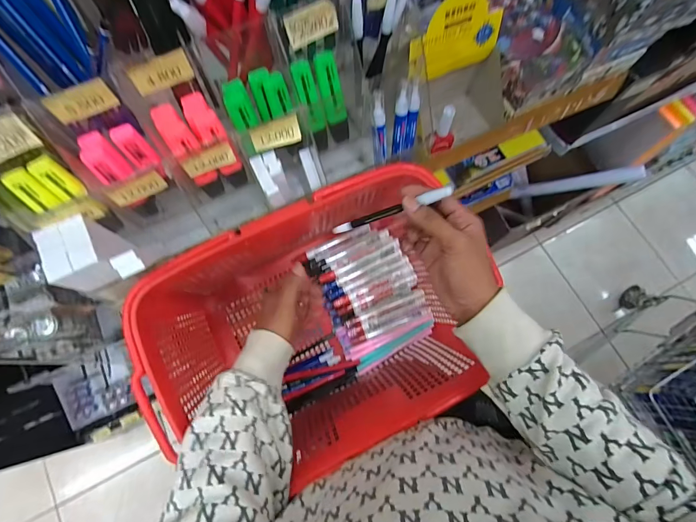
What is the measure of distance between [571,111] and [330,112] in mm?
366

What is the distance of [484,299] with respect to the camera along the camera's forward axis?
338mm

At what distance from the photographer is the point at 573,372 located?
31.3cm

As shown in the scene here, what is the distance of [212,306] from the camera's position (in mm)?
595

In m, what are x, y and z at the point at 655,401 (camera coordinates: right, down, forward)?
(0.644, 0.294, 0.766)

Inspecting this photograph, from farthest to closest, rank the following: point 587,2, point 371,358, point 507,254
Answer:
point 507,254 > point 371,358 > point 587,2

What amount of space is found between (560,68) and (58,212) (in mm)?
584

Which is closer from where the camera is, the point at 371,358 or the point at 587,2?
the point at 587,2

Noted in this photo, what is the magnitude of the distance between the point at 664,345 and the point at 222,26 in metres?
1.160

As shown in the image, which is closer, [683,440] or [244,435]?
[244,435]

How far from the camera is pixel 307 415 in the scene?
58.4 cm

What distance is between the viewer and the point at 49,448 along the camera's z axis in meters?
0.999

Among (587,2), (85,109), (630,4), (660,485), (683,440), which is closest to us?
(660,485)

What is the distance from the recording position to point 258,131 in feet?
1.259

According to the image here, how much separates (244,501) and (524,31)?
0.614 meters

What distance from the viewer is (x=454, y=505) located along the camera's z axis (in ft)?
0.913

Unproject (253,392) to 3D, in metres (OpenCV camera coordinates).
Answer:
(-0.103, 0.144, 0.400)

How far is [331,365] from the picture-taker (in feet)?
2.015

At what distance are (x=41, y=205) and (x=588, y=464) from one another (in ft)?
1.813

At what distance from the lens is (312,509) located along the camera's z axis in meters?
0.344

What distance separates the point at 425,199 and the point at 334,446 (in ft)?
0.993

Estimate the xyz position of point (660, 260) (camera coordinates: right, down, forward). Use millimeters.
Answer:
(1269, -1, 1485)

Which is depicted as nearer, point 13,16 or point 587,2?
point 13,16
